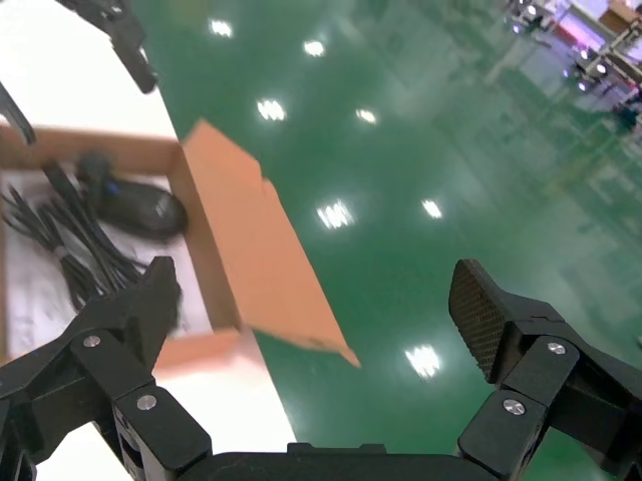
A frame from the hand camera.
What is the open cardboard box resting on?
A white surface

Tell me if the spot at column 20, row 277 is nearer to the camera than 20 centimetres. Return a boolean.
False

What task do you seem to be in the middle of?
You seem to be packing a mouse and cables into a cardboard box, or taking them out.

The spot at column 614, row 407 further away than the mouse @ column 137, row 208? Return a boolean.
False

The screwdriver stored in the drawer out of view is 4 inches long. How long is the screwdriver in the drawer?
4 inches

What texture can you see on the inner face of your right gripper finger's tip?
It has a fine, bumpy grid texture.

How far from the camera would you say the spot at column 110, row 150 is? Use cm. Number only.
42.9

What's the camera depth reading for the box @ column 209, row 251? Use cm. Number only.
40.7

